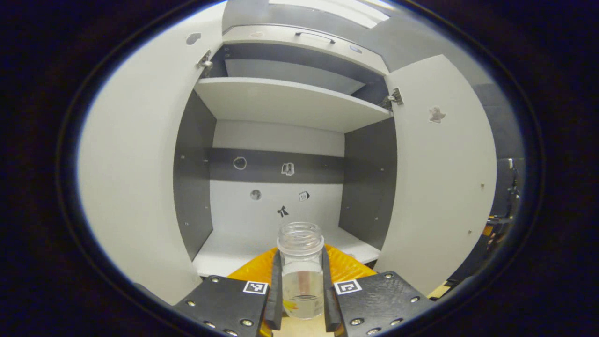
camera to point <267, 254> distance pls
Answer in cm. 11.7 cm from the camera.
